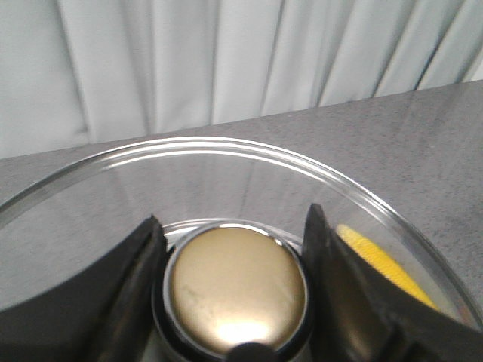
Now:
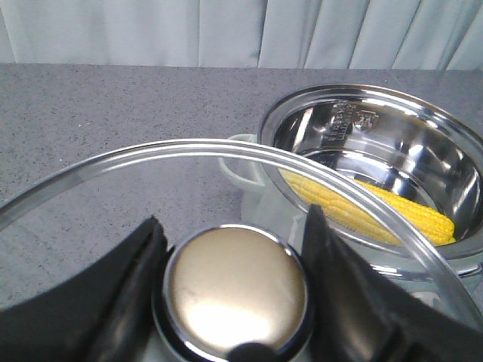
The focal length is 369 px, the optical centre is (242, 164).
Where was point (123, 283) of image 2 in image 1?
on the gripper
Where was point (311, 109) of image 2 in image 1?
hidden
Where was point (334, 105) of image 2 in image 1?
hidden
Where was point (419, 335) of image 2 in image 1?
on the gripper
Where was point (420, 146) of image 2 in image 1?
hidden
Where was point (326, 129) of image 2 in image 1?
hidden
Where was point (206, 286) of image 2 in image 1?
moved
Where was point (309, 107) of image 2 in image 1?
hidden
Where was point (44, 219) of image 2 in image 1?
out of view
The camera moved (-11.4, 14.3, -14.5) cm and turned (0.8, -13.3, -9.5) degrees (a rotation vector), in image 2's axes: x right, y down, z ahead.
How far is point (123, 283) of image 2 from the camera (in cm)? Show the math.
In image 1: it moves with the camera, so can't triangulate
Depth by eye ≈ 8.3 cm
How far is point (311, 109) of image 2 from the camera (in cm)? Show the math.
In image 1: hidden, so can't triangulate
Depth by eye ≈ 42.1 cm
